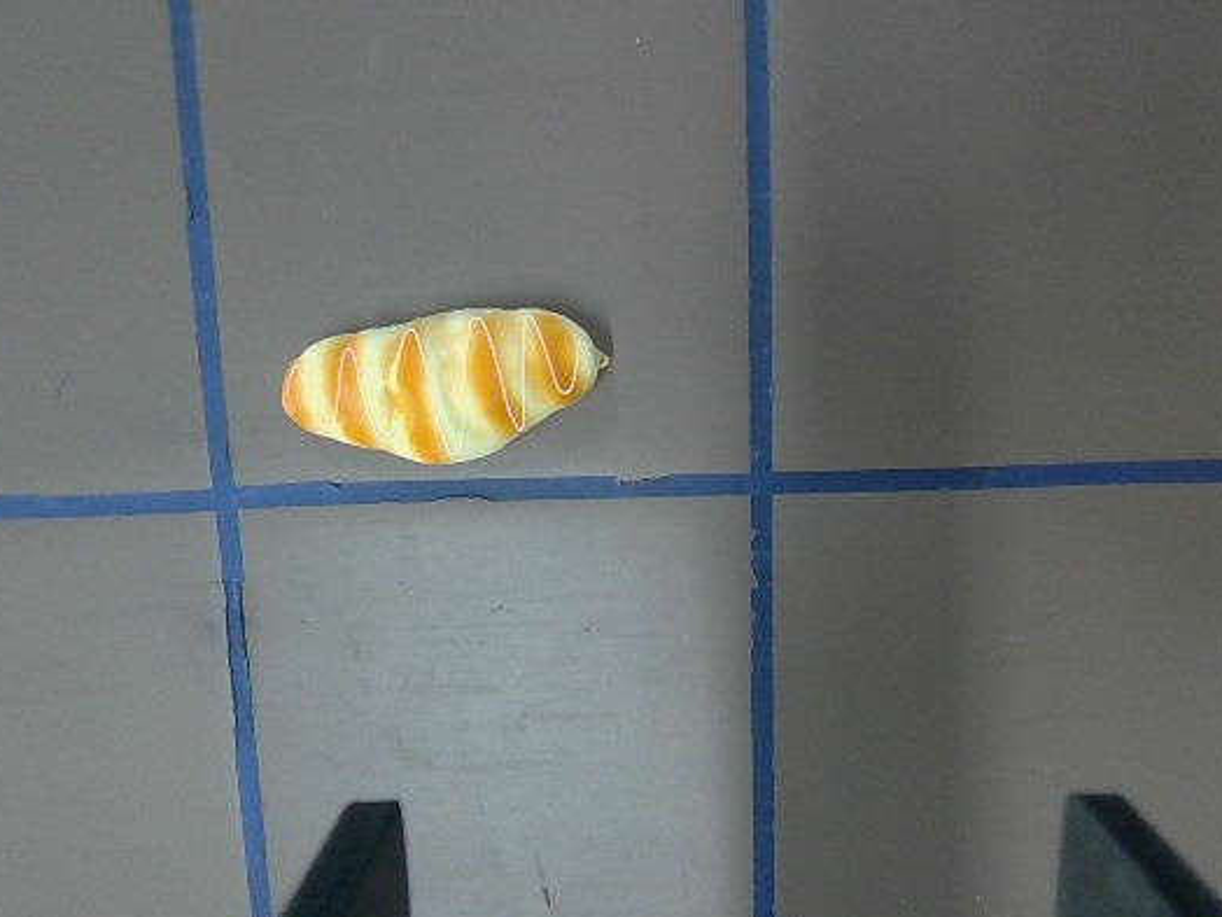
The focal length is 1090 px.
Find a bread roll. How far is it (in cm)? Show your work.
Pixel: (441, 386)
Edge pixels: (295, 422), (605, 354)
Apparent span = √((605 - 295)² + (422 - 354)²) = 317 px
True span ≈ 13.4 cm
Distance from the camera = focal length × true span / apparent span = 1090 × 13.4 / 317 = 46.1 cm
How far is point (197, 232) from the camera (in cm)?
47.2
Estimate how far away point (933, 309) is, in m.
0.47
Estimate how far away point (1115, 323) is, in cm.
46.4
